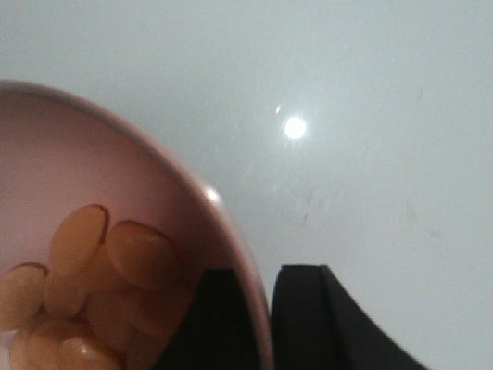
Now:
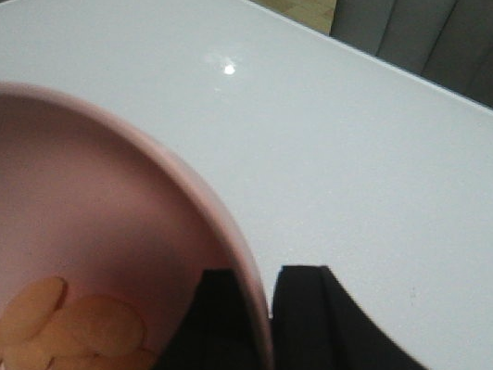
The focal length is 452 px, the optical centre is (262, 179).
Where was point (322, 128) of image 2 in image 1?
out of view
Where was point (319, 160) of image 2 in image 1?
out of view
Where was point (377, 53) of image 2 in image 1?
out of view
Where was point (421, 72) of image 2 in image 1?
out of view
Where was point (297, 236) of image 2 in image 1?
[283, 49]
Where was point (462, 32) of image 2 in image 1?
out of view
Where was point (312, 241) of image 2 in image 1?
[300, 52]
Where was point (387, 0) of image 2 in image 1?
out of view
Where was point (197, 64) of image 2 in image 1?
out of view
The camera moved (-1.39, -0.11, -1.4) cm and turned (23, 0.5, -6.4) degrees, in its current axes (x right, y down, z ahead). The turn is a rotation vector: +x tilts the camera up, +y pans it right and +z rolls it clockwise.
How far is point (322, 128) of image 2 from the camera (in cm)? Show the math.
In image 1: out of view, so can't triangulate
Depth by eye ≈ 50.1 cm
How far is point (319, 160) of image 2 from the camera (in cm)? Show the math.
In image 1: out of view, so can't triangulate
Depth by eye ≈ 46.6 cm
